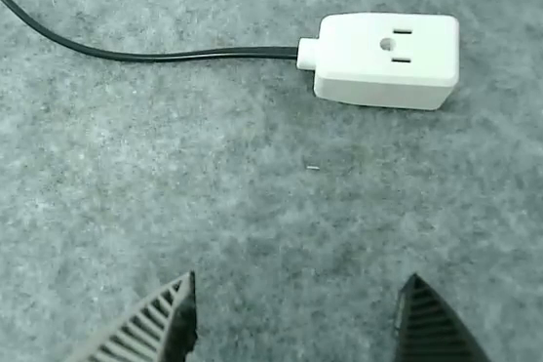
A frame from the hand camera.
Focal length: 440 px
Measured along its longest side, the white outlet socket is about 5.6 cm.
